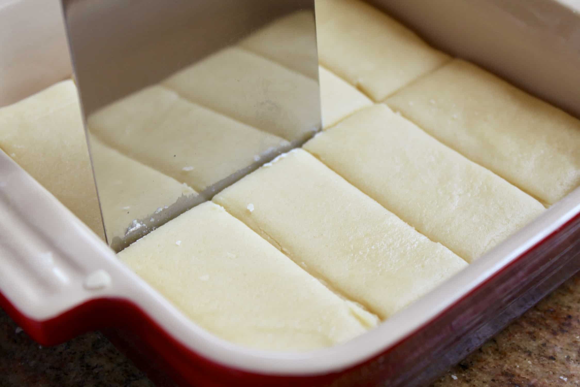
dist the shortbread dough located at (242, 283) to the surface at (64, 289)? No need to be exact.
~74 mm
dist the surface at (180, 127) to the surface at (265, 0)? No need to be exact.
~65 mm
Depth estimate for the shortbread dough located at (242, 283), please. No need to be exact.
420 mm or so.
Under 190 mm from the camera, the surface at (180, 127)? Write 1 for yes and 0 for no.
0
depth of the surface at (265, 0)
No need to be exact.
The camera is 451 mm from the surface at (265, 0).
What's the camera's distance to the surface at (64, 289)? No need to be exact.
The surface at (64, 289) sits about 379 mm away.
